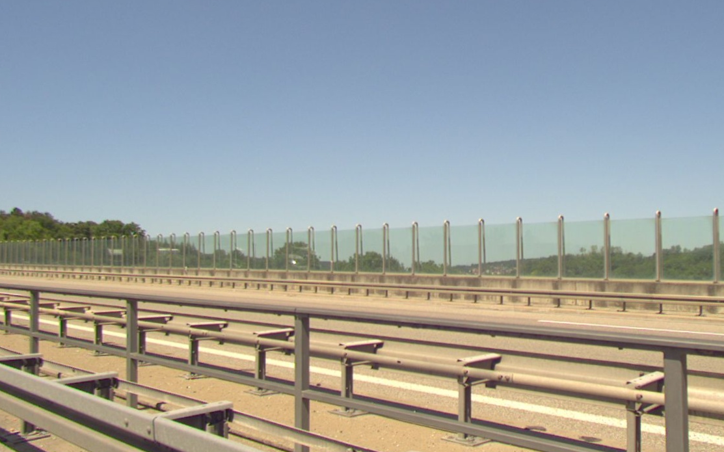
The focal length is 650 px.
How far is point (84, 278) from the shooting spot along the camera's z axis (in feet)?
186

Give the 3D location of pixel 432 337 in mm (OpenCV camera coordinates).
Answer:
(1578, 2427, 14378)

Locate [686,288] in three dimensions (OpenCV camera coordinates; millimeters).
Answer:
(11280, 2111, 21591)

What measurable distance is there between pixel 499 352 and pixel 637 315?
12.9m

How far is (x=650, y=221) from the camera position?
22.9 metres

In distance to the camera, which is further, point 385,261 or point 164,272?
point 164,272

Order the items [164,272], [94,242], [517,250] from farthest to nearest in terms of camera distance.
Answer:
[94,242] > [164,272] > [517,250]

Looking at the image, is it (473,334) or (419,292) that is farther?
(419,292)

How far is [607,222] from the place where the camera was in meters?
24.0

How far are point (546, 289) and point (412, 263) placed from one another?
24.1ft

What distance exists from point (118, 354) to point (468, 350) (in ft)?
19.1

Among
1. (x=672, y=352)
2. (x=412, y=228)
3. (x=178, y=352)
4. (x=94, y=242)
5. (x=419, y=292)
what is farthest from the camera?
(x=94, y=242)

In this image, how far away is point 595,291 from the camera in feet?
78.9

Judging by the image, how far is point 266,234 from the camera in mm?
39936

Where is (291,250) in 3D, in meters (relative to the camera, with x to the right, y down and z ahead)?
(-4.10, 1.41, 38.67)

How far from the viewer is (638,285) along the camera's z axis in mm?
22838

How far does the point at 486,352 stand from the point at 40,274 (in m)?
61.9

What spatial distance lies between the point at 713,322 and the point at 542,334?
7949 millimetres

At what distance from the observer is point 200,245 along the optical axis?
45.9 meters

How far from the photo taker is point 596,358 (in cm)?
1067

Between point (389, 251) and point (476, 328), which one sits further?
point (389, 251)

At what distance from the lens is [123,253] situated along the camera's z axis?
54647mm

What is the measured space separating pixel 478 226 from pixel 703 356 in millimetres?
17435
